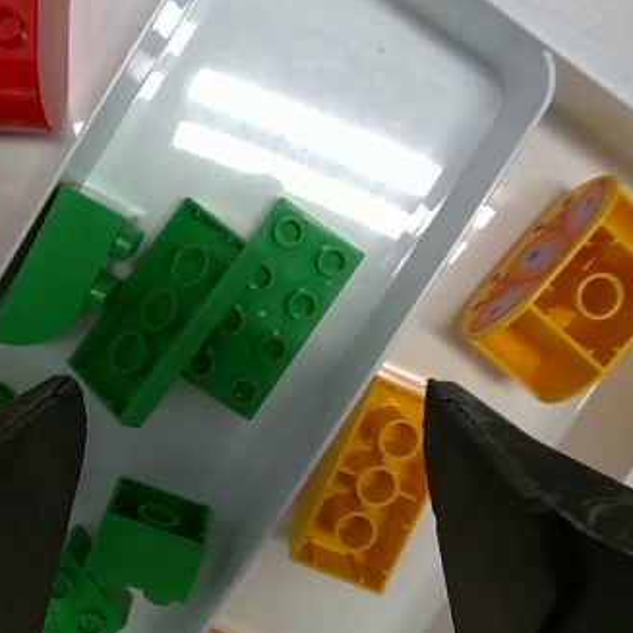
Compared with panning left, does panning the camera right carry less or more chance of the square green brick at x=88, y=614 blocking the middle of the view?
less
Scanning the image from left to right, is the long green brick at x=299, y=264 passed before the square green brick at x=88, y=614?
no
